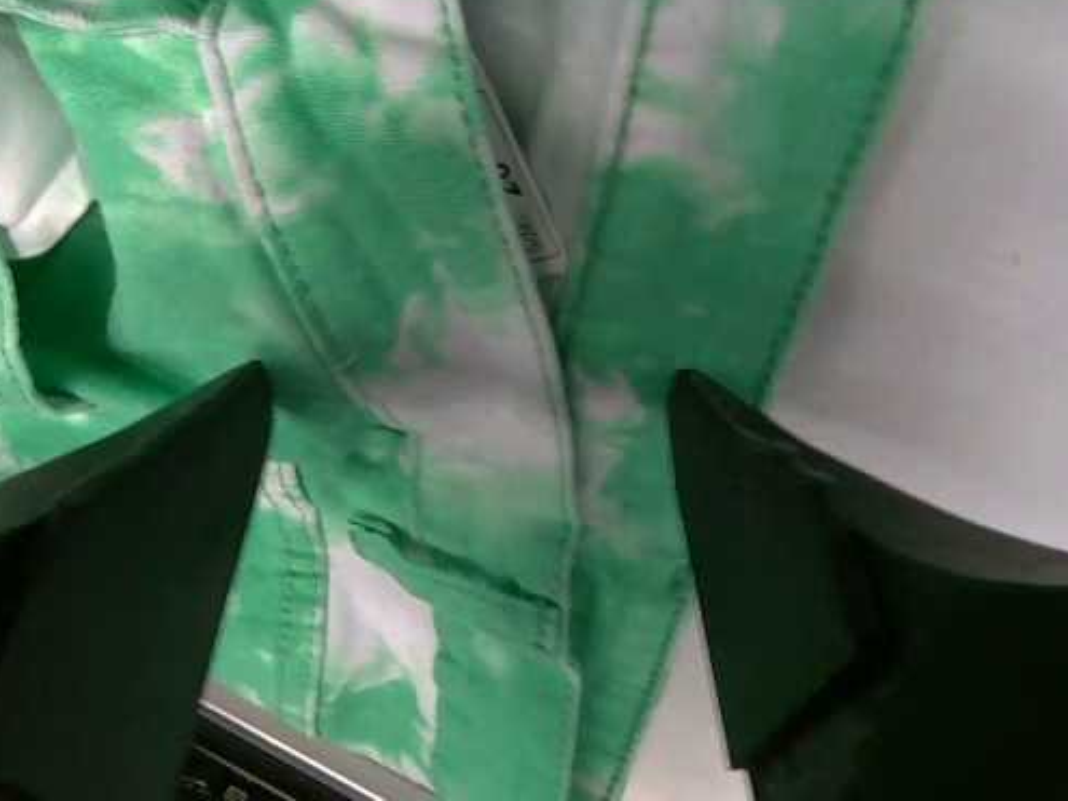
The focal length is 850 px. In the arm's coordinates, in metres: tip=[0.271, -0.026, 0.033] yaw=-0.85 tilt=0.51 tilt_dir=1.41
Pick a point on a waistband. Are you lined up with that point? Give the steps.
Waistband: at (352, 197)
Spot straight below the gripper: (472, 382)
Error right in the image ~ -0.015 m
Error up in the image ~ 0.038 m
Image right, in the arm's axes = (cos(yaw), sin(yaw)) = (cos(-0.85), sin(-0.85)) = (0.660, -0.751)
Image up, in the arm's axes = (-sin(yaw), cos(yaw)) = (0.751, 0.660)
Move = error right * image right + error up * image up = -0.015 * (0.660, -0.751) + 0.038 * (0.751, 0.660) = (0.019, 0.036) m
Target = tip + move = (0.271, -0.026) + (0.019, 0.036) = (0.290, 0.010) m
Distance to move = sqrt(0.019**2 + 0.036**2) = 0.041 m
Lined up (within 0.02 m)? 0.041 >= 0.02, so no
